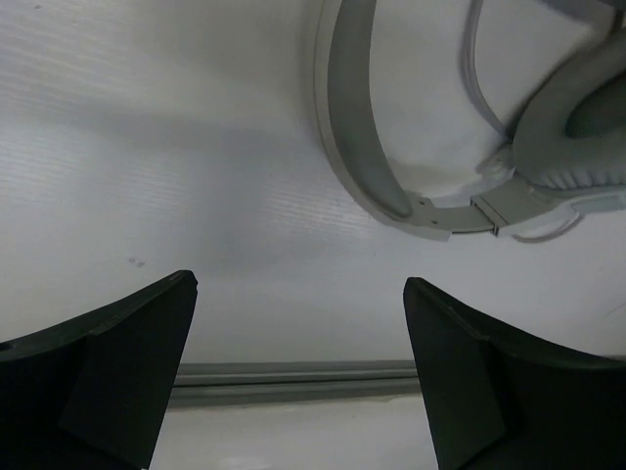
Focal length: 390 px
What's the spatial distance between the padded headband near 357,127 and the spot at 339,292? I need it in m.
Roughly 0.131m
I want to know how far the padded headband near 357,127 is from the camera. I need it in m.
Roughly 0.188m
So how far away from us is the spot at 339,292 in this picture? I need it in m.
Roughly 0.280m
